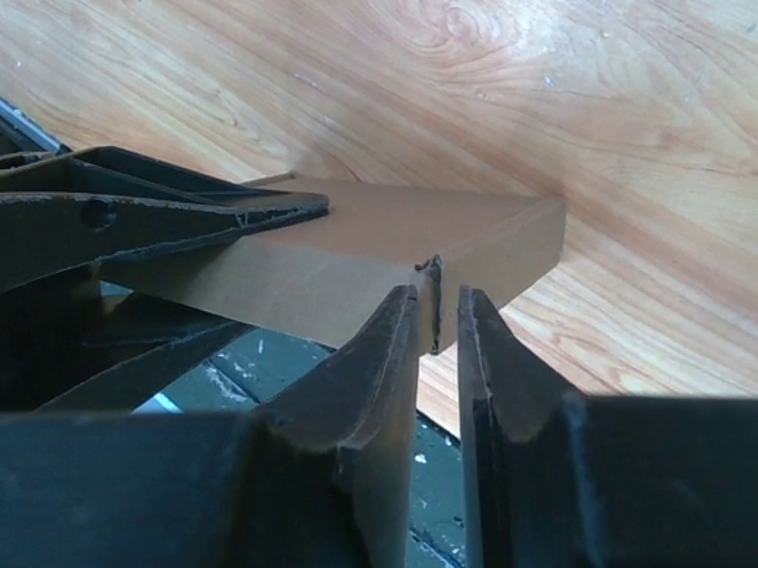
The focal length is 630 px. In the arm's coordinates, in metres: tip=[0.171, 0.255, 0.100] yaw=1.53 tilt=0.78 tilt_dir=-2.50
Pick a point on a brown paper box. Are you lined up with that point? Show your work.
Brown paper box: at (300, 281)
Going straight down, the gripper lands at: (494, 252)
Offset right in the picture ≈ -0.037 m
Offset up in the picture ≈ -0.002 m
Picture right, in the arm's axes = (cos(yaw), sin(yaw)) = (cos(1.53), sin(1.53)) = (0.041, 0.999)
Picture up, in the arm's axes = (-sin(yaw), cos(yaw)) = (-0.999, 0.041)
Move = offset right × picture right + offset up × picture up = -0.037 × (0.041, 0.999) + (-0.002) × (-0.999, 0.041) = (0.000, -0.037) m
Goal = tip + move = (0.171, 0.255) + (0.000, -0.037) = (0.171, 0.218) m
Length of the move = √(0.000² + (-0.037)²) = 0.037 m
Lined up (within 0.02 m)? 0.037 ≥ 0.02, so no
